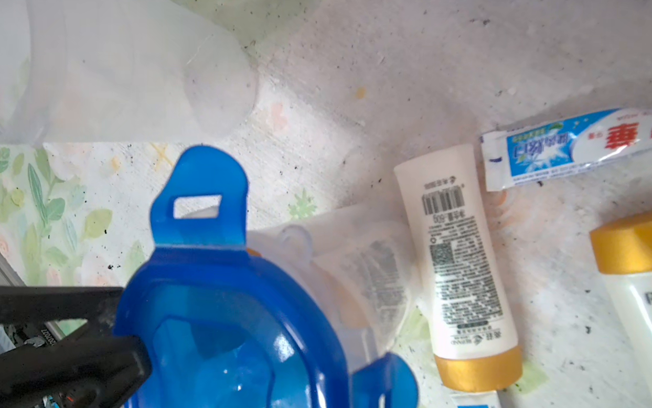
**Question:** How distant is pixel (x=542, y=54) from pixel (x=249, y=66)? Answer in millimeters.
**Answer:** approx 170 millimeters

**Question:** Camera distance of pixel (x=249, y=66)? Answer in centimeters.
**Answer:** Close to 24.6 centimeters.

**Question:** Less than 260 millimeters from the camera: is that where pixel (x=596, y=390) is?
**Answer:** yes

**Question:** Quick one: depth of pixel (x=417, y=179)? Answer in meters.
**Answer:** 0.186 meters from the camera.

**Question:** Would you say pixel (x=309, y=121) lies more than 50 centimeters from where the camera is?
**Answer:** no

